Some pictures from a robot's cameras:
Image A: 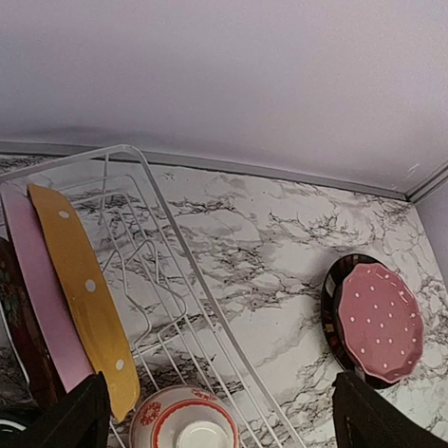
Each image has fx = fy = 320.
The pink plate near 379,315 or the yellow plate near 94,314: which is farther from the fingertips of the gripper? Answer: The pink plate.
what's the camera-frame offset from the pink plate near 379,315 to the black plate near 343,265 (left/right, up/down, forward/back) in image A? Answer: 6.0 centimeters to the left, then 8.0 centimeters up, then 2.1 centimeters forward.
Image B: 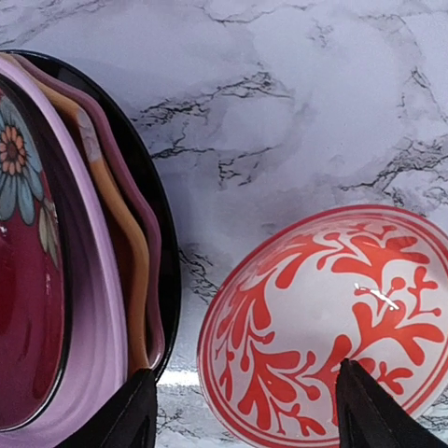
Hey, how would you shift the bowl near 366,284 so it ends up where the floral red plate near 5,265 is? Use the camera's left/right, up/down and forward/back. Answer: 14.6 centimeters to the left, then 1.3 centimeters up, then 4.5 centimeters back.
